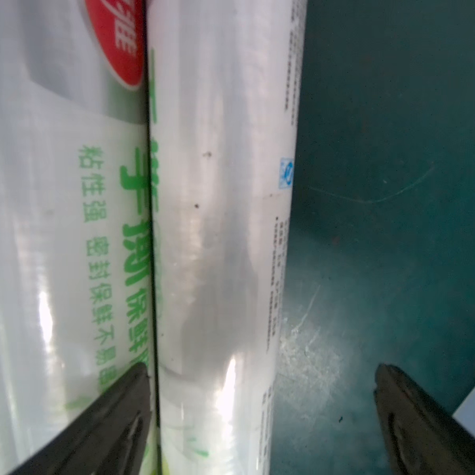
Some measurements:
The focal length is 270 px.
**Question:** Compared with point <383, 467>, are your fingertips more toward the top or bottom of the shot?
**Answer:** Top.

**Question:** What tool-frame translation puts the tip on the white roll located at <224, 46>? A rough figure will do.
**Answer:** 0.01 m left, then 0.10 m up, then 0.02 m forward.

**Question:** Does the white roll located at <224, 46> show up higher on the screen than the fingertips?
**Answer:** Yes.

